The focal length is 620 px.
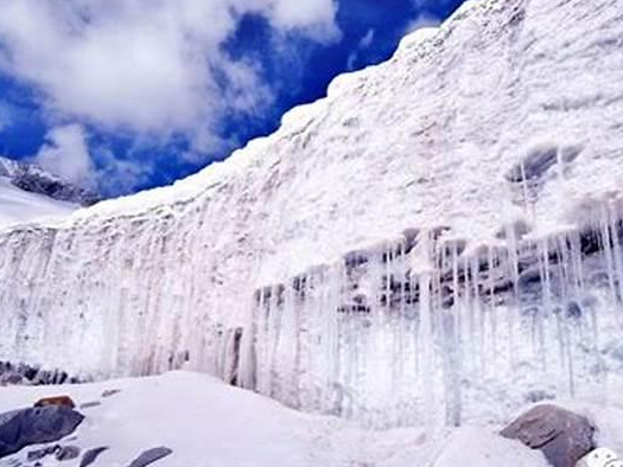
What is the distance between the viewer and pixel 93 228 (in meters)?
22.6

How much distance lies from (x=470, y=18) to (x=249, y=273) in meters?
8.48

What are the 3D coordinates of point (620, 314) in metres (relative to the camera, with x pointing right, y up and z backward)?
(4.64, -1.22, -9.21)

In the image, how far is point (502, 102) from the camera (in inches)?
470

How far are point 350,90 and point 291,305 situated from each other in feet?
18.9

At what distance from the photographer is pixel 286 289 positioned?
15.3 meters

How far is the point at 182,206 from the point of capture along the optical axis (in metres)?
20.3

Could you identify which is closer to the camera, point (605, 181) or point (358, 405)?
point (605, 181)

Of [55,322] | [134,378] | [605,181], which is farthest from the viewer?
[55,322]

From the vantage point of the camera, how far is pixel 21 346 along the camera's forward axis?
2242 centimetres

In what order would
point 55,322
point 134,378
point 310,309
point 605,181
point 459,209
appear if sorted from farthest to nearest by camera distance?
point 55,322 → point 134,378 → point 310,309 → point 459,209 → point 605,181

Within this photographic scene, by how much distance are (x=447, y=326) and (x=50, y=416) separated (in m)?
8.82

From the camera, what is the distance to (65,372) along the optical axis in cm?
2090

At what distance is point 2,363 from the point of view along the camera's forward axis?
74.5 feet

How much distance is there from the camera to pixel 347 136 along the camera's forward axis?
1551cm

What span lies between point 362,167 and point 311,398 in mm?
5404

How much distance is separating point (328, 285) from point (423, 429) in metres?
4.18

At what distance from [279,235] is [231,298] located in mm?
2263

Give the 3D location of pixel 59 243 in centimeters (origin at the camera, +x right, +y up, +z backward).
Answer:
(-916, -36, -2309)

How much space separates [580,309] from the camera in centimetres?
973

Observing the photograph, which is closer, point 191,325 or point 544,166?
point 544,166

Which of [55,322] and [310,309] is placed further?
[55,322]

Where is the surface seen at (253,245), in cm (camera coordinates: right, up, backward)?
(-158, -34, -1712)
